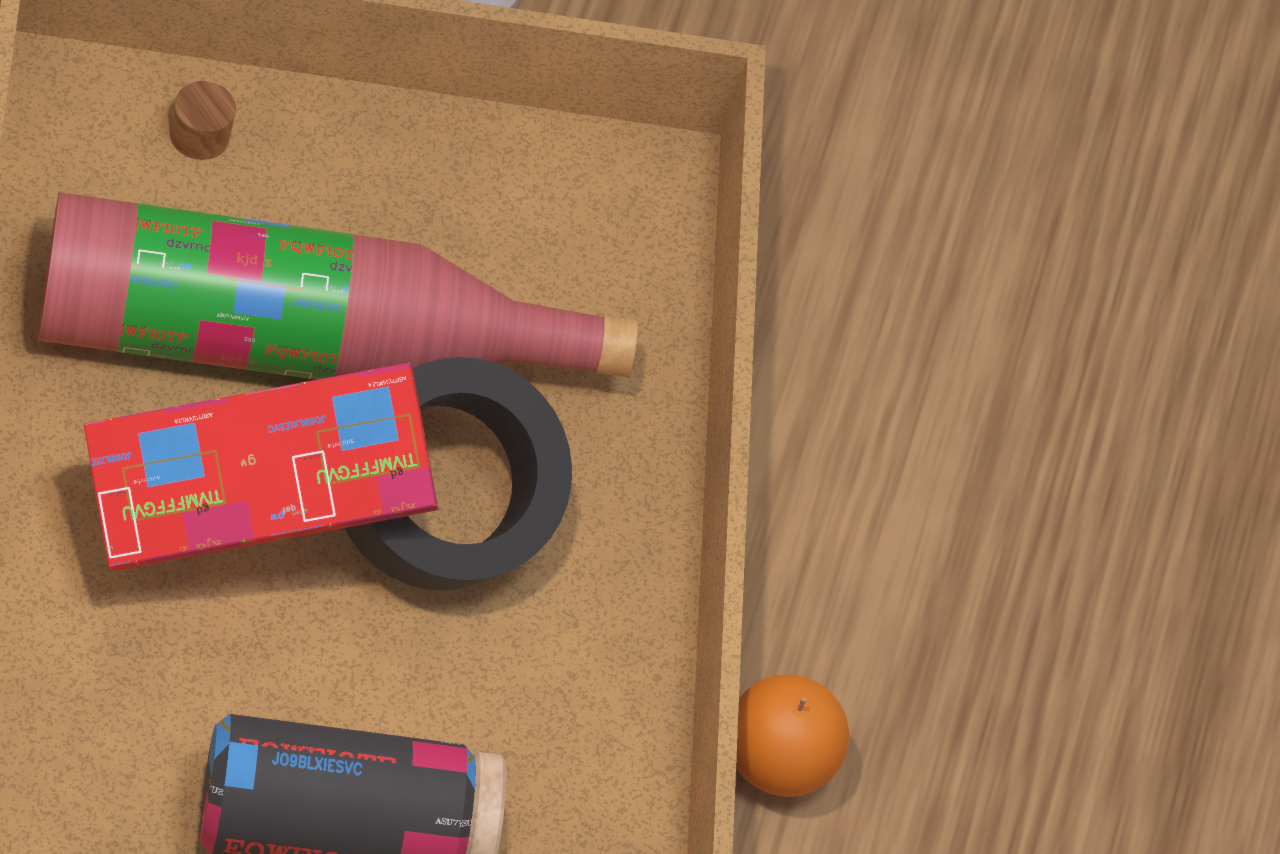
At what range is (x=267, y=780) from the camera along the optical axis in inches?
98.80

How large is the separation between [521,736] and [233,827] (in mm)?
179

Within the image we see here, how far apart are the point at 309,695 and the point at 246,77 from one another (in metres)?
0.37

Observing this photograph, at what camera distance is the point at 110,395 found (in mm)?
2682

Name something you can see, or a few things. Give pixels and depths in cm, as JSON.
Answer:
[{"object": "jar", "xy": [346, 792], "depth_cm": 251.4}, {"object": "box", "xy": [260, 467], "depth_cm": 257.7}]

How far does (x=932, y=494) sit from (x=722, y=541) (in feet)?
0.53

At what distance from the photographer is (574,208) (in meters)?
2.80

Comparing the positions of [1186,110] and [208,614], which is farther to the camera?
[1186,110]

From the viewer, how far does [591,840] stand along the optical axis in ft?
8.53

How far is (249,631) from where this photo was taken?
2626mm

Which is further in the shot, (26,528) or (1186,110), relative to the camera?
(1186,110)

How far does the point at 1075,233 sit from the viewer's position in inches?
112.30

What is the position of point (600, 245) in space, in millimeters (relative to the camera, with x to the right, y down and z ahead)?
(-21, -96, 2787)

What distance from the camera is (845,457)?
9.021 feet

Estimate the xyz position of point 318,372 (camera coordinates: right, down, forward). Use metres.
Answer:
(-0.163, -0.028, 2.673)

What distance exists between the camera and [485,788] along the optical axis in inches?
99.60

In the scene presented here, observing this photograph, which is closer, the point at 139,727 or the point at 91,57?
the point at 139,727

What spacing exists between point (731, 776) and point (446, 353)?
0.28 metres
